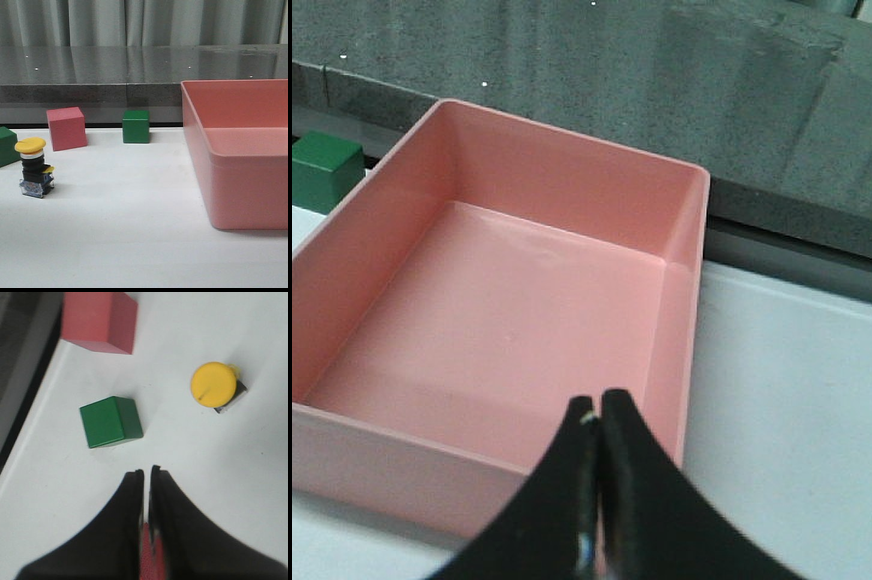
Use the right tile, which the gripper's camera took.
depth to the large salmon-pink plastic bin @ <502, 315> = 18.6 inches.
measured depth of point <506, 310> = 18.8 inches.
distance camera to point <293, 534> = 13.1 inches.
distance the large salmon-pink plastic bin @ <502, 315> to point <506, 310> = 0.2 inches.
range to point <613, 368> = 17.9 inches.
depth to point <442, 489> = 12.0 inches.
camera depth of point <423, 428> = 15.3 inches.
viewer distance to point <793, 415> = 18.1 inches.
